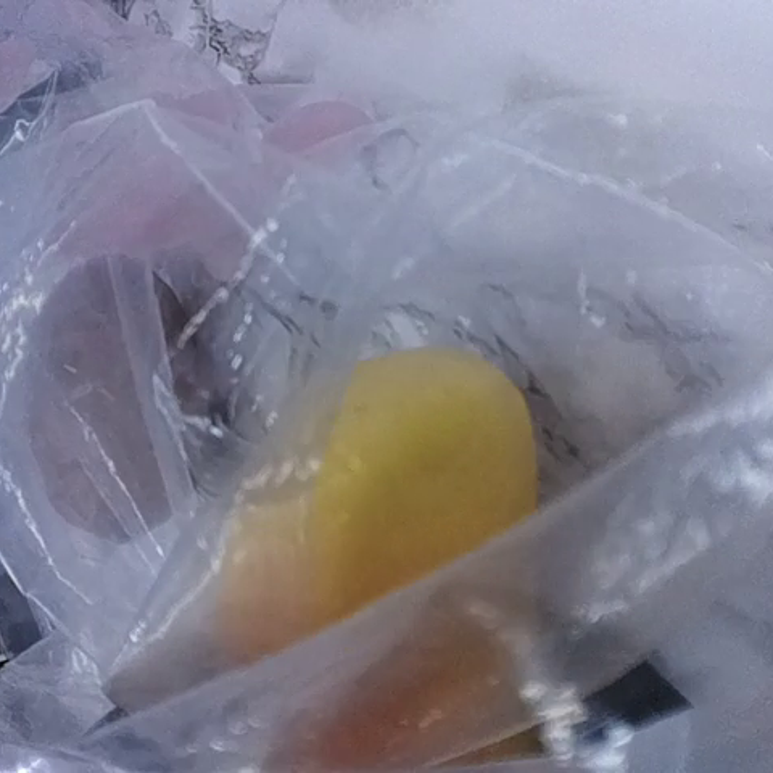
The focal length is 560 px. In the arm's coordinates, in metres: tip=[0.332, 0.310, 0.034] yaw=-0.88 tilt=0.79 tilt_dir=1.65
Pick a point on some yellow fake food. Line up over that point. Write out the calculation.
Yellow fake food: at (411, 475)
Where the gripper would land: (466, 617)
Gap right in the image: about 0.008 m (as if seen from straight overhead; perspective puts the point's pixel left of the landing spot)
Gap up in the image: about 0.038 m
Image right, in the arm's axes = (cos(yaw), sin(yaw)) = (cos(-0.88), sin(-0.88)) = (0.637, -0.771)
Image up, in the arm's axes = (-sin(yaw), cos(yaw)) = (0.771, 0.637)
Move = gap right * image right + gap up * image up = 0.008 * (0.637, -0.771) + 0.038 * (0.771, 0.637) = (0.034, 0.018) m
Goal = tip + move = (0.332, 0.310) + (0.034, 0.018) = (0.366, 0.328) m
Distance to move = sqrt(0.034^2 + 0.018^2) = 0.038 m
Lined up to begin with (within 0.02 m)? 0.038 >= 0.02, so no
